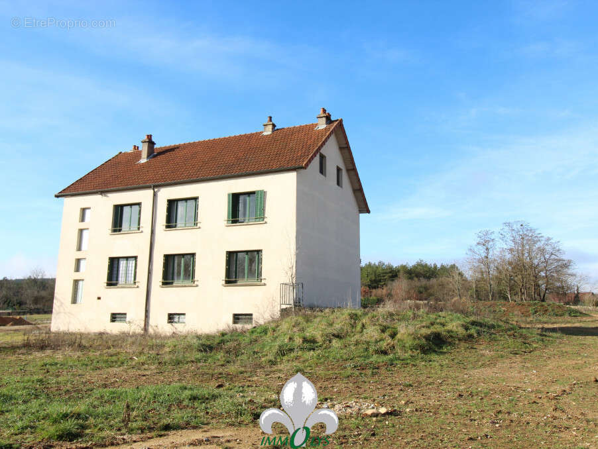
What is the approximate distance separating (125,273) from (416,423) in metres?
19.0

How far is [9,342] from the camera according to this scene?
18.5 m

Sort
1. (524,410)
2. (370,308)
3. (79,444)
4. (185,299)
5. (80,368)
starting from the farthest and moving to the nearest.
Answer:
(185,299)
(370,308)
(80,368)
(524,410)
(79,444)

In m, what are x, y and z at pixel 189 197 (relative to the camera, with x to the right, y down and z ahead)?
(-5.25, -1.32, 22.03)

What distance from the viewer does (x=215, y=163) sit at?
22.6m

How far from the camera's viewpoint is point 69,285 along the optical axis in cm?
2392

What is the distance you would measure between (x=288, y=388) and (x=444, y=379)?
6.75m

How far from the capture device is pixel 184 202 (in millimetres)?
22375

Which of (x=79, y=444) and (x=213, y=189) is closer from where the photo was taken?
(x=79, y=444)

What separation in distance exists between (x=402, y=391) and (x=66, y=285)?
20.4 metres

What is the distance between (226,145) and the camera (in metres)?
24.4

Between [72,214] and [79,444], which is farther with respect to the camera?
[72,214]

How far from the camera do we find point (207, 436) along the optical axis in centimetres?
634

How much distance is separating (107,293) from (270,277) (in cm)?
905

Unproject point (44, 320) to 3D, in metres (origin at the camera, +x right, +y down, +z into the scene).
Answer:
(-22.76, 8.55, 40.88)

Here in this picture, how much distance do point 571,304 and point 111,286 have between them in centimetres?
4315

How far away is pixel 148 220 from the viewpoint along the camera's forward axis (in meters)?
22.7

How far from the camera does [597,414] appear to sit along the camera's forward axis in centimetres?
756

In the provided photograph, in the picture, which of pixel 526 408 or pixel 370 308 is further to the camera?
pixel 370 308

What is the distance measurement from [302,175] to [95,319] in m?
12.7

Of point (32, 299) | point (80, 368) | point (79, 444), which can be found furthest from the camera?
point (32, 299)

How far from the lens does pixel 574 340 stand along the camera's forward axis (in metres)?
17.3

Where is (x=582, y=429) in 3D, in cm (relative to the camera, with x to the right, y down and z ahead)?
(415, 300, 670)
